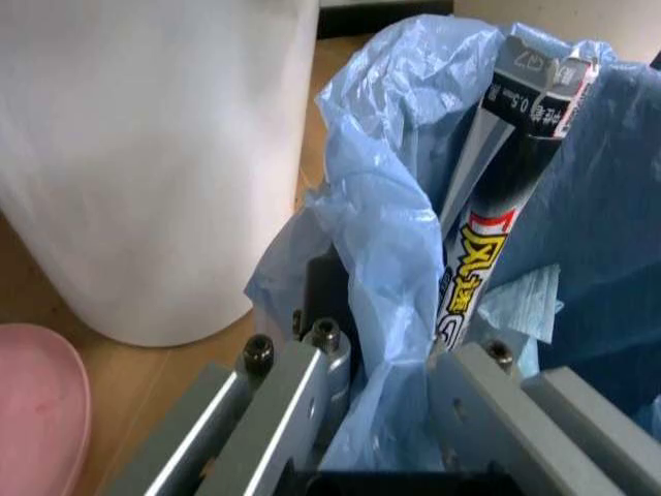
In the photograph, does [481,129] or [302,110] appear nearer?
[481,129]

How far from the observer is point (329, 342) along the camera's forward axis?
0.099 meters

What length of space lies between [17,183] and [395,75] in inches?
12.13

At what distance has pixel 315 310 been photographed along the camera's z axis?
11.6cm

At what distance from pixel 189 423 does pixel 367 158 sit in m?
0.067

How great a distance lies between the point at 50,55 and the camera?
19.6cm

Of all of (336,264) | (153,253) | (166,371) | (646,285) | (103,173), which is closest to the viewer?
(336,264)

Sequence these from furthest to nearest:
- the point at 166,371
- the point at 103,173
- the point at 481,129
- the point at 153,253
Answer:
1. the point at 166,371
2. the point at 153,253
3. the point at 103,173
4. the point at 481,129

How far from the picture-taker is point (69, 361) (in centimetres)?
36.5

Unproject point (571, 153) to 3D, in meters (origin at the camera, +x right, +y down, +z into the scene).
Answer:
(0.132, -0.039, 0.179)

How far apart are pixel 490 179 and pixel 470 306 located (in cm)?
5.3

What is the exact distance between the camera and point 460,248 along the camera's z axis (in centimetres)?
16.2

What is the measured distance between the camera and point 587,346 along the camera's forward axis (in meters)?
0.202

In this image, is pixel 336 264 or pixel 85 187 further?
pixel 85 187

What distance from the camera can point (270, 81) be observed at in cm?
27.1

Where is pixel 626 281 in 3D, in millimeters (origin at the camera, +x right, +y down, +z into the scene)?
(167, 13, 184)

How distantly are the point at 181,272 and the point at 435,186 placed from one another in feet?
0.890

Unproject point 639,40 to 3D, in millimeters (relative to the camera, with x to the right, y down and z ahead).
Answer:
(506, -253, 539)

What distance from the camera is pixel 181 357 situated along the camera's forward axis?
0.413 metres

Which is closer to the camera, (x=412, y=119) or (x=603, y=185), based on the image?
(x=412, y=119)

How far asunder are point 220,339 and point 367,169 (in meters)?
0.388

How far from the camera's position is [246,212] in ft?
1.115

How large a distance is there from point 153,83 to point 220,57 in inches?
1.80
